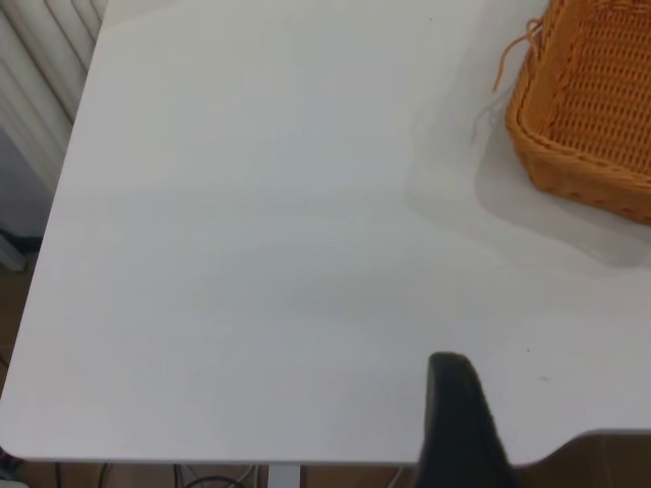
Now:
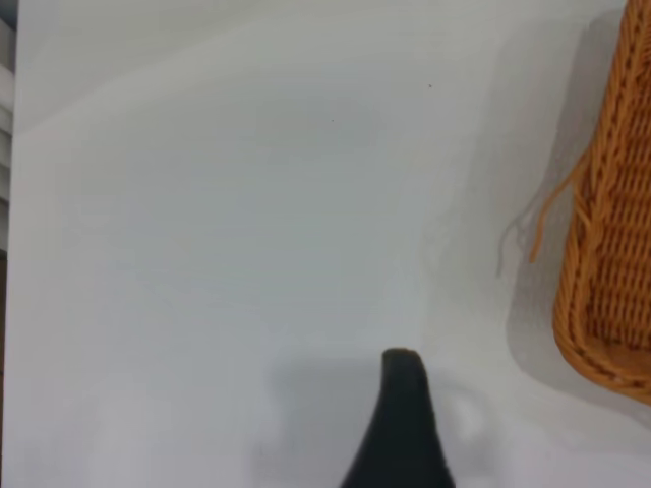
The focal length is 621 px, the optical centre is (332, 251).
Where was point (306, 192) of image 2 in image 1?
[323, 80]
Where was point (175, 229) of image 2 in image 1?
[214, 98]
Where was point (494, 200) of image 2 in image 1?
[473, 93]
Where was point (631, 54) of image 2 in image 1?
out of view
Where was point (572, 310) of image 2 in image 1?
[520, 109]
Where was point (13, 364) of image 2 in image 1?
[66, 181]
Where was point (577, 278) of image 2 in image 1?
[526, 91]
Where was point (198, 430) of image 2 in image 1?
[213, 236]
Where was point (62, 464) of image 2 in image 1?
[94, 254]
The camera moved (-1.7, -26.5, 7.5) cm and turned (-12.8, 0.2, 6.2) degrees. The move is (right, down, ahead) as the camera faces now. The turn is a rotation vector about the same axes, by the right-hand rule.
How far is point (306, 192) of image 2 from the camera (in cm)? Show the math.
Same point in image 1: (323, 80)
Lens distortion: small
Without the rotation = (323, 80) rotated by (12.8, -0.2, -6.2) degrees = (292, -79)
Disparity in y = -79 - 192 = -271 px
Pixels from centre = -79 - 251 = -330 px
Depth = (focal length * move down - pixels from centre * move ahead) / disparity = (621 * (-26.5) - (-330) * 7.5) / (-271) = (-16456.5 - (-2475)) / (-271) = -13981.5 / (-271) = 51.6 cm
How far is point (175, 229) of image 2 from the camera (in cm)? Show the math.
Same point in image 1: (214, 98)
Lens distortion: small
Without the rotation = (214, 98) rotated by (12.8, -0.2, -6.2) degrees = (177, -45)
Disparity in y = -45 - 229 = -274 px
Pixels from centre = -45 - 251 = -296 px
Depth = (focal length * move down - pixels from centre * move ahead) / disparity = (621 * (-26.5) - (-296) * 7.5) / (-274) = (-16456.5 - (-2220)) / (-274) = -14236.5 / (-274) = 52.0 cm
